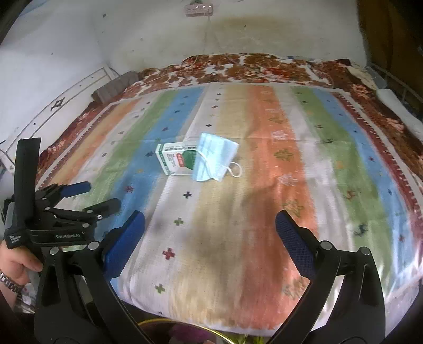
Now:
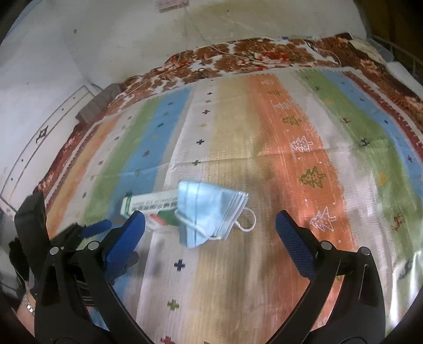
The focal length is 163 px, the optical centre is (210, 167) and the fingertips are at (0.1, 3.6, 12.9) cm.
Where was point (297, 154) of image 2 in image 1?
[274, 140]
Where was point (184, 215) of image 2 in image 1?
[201, 153]
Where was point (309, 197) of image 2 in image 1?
[278, 165]
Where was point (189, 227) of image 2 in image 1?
[201, 162]
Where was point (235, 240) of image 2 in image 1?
[227, 182]
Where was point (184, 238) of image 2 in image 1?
[196, 171]
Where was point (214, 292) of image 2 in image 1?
[210, 211]
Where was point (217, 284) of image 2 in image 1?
[213, 207]
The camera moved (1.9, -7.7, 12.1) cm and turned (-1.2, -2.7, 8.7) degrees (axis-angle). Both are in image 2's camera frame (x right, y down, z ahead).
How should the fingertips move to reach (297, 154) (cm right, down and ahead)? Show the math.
Match in image 1: (274, 140)
Lens distortion: too large to triangulate
Depth by eye ≈ 24.4 cm
Right of the camera ≈ 14.5 cm
Down from the camera ≈ -2.2 cm
From the fingertips = (right, down, depth) - fingertips = (14.5, -2.2, 24.4) - (0.1, 3.6, 12.9) = (14.4, -5.8, 11.5) cm
Between the fingers? no
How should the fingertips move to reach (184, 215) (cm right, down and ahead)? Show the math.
Match in image 1: (201, 153)
Lens distortion: small
With the camera's turn undone = (201, 153) rotated by (1.2, 2.7, -8.7) degrees = (206, 151)
Parallax in y = 151 - 215 = -64 px
Pixels from centre = 151 - 167 = -16 px
Depth = (focal length * move down - pixels from centre * move ahead) / parallax = (163 * (-7.7) - (-16) * 12.1) / (-64) = (-1255.1 - (-193.6)) / (-64) = -1061.5 / (-64) = 16.6 cm
Right of the camera ≈ -2.7 cm
Down from the camera ≈ 5.1 cm
From the fingertips = (right, down, depth) - fingertips = (-2.7, 5.1, 16.6) - (0.1, 3.6, 12.9) = (-2.8, 1.5, 3.7) cm
Between the fingers? no
